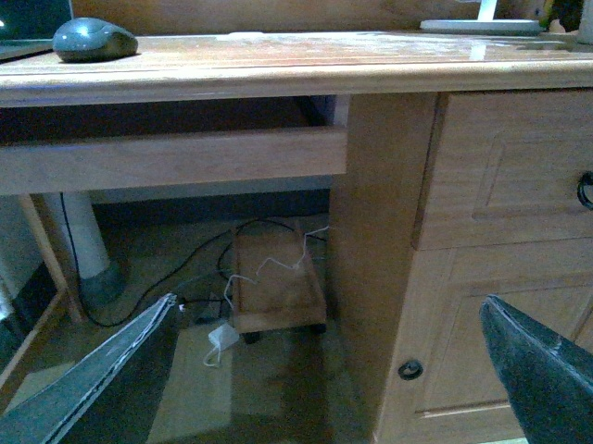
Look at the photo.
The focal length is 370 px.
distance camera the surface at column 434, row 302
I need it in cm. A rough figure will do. 53
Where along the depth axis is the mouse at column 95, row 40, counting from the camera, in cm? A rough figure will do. 38
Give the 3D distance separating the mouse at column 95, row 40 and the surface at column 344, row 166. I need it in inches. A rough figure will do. 11
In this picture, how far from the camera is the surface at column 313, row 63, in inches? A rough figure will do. 14
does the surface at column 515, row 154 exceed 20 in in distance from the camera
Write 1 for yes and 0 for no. 0
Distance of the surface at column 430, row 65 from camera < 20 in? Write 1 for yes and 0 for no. 1
